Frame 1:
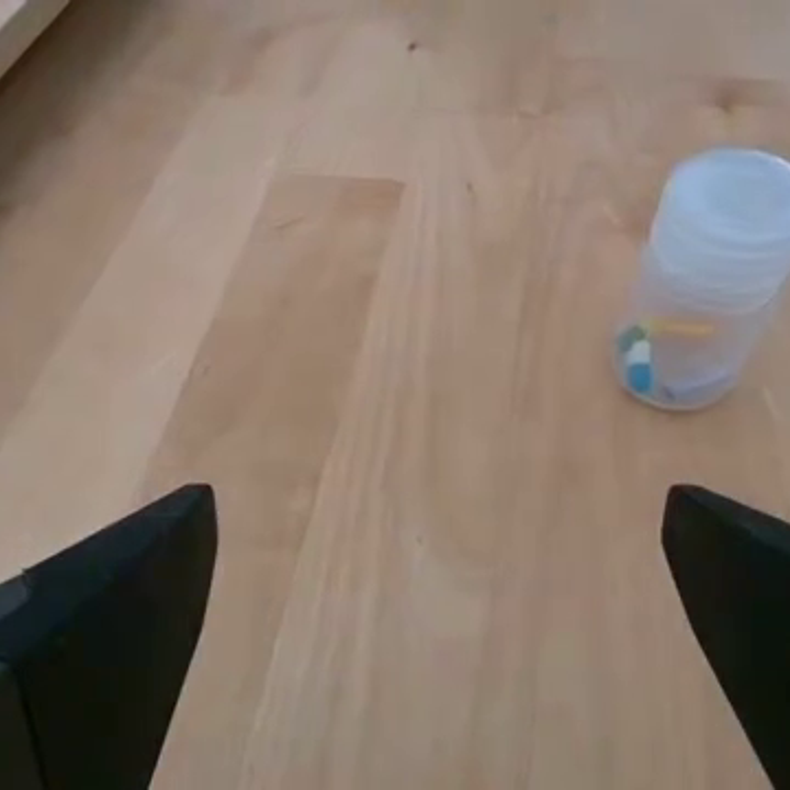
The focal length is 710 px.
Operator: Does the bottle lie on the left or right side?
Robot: right
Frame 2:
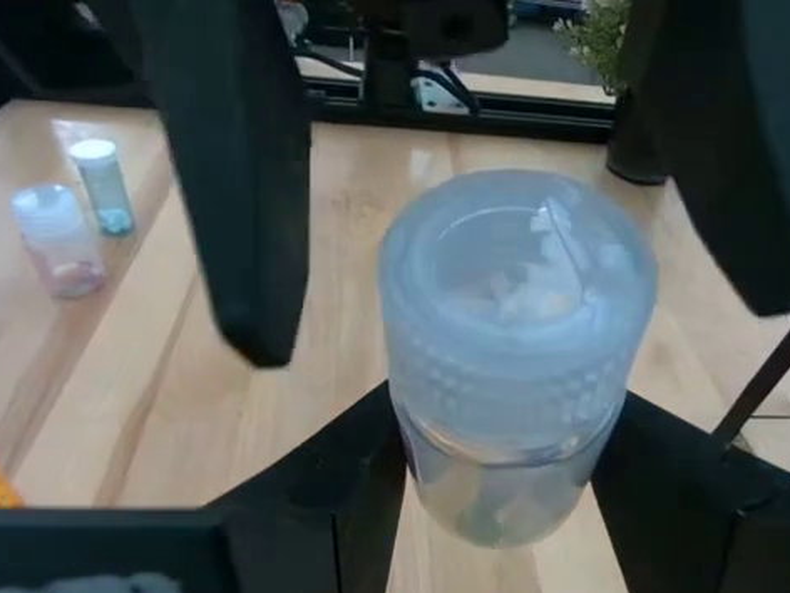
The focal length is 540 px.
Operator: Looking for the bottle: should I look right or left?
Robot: left
